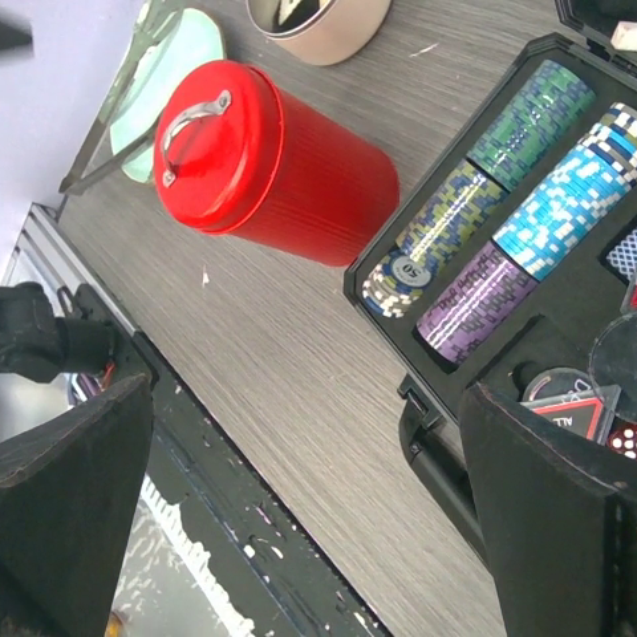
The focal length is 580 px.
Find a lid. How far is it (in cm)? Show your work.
Location: (218, 138)
Edges: (193, 227), (242, 64)
Apparent span = √((242 - 193)² + (227 - 64)²) = 170 px
Actual span ≈ 10.2 cm
Depth = focal length · actual span / apparent span = 580 · 10.2 / 170 = 34.8 cm
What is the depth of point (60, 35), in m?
0.74
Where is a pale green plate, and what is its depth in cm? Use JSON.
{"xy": [191, 47], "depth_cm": 61.8}
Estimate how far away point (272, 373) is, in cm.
51.7
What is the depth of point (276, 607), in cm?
48.3
